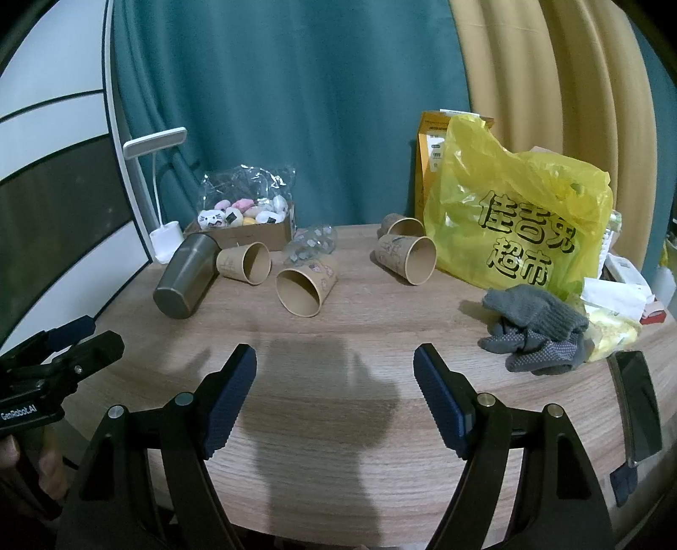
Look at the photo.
Prompt: To tow the paper cup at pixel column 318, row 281 over to the grey metal tumbler, which way should the robot drag it, left or right?
Response: left

Prompt: To carry something from the grey metal tumbler over to the paper cup, which direction in the camera image does the arm travel, left or right?
Response: right

Prompt: If the yellow bag at pixel column 506, row 220 were slid sideways to the nearer side edge of the photo, which edge would it reach, right or left?
Response: right

